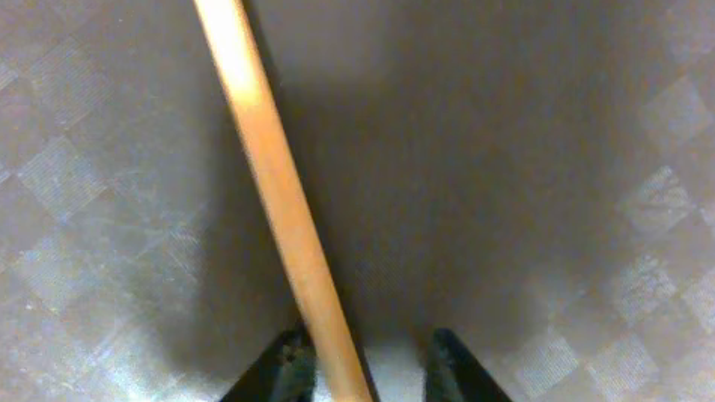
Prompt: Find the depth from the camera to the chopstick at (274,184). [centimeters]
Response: 8.6 centimeters.

